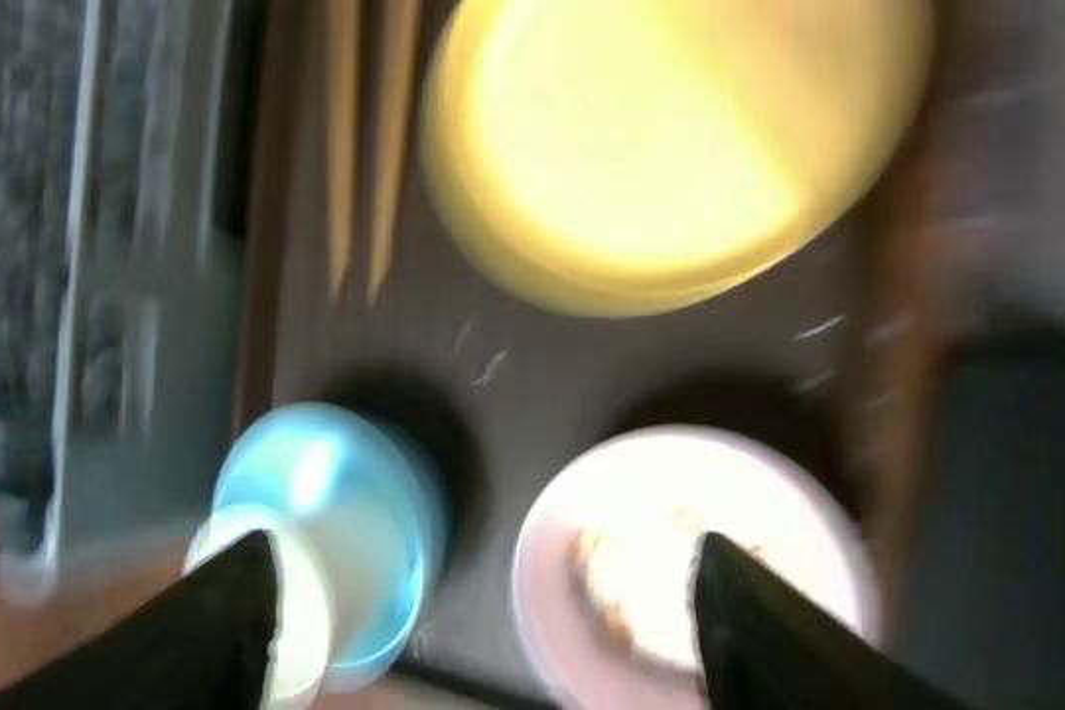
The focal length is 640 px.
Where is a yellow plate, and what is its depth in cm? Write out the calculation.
Location: (661, 135)
Edge pixels: (425, 157), (886, 157)
Span in pixels = 886 − 425 = 461 px
Physical span ≈ 19.4 cm
Distance = focal length × physical span / span in pixels = 640 × 19.4 / 461 = 26.9 cm
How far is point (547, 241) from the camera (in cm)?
28.7
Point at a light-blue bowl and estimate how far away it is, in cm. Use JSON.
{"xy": [318, 462], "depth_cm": 31.4}
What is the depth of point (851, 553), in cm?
21.1
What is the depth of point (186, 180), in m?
0.320
